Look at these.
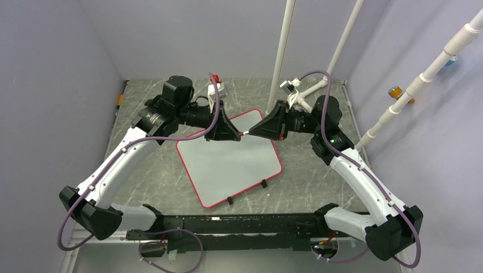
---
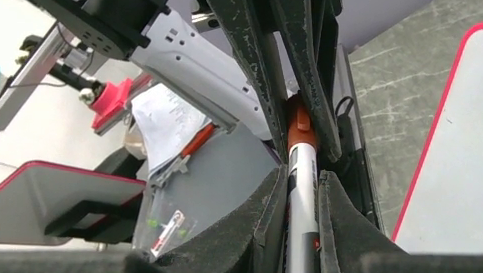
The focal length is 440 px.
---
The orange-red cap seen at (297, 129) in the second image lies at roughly 6.8 in from the camera.
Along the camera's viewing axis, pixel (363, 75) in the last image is 29.0 in out.
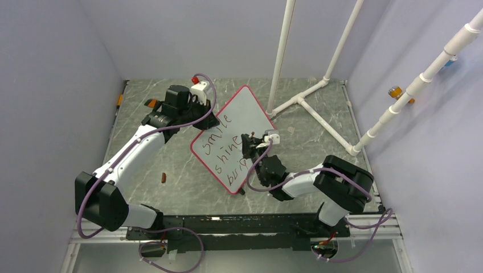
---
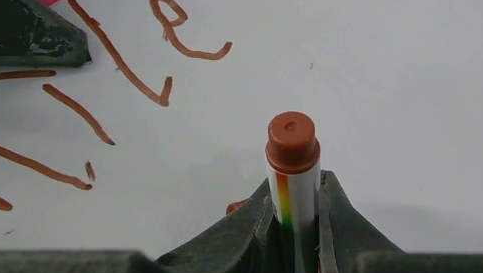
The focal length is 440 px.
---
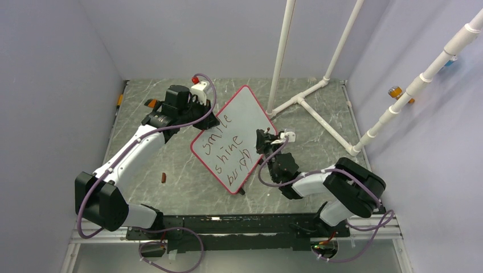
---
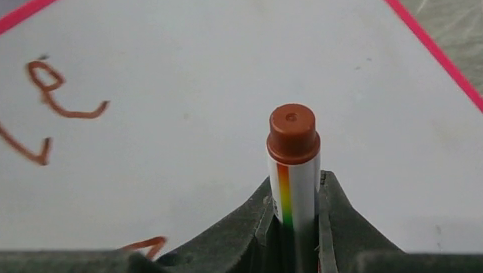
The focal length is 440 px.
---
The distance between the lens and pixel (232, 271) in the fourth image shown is 2.6 in.
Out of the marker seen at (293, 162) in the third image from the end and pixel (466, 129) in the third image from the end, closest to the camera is the marker seen at (293, 162) in the third image from the end.
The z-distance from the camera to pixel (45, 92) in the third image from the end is 7.3 in.
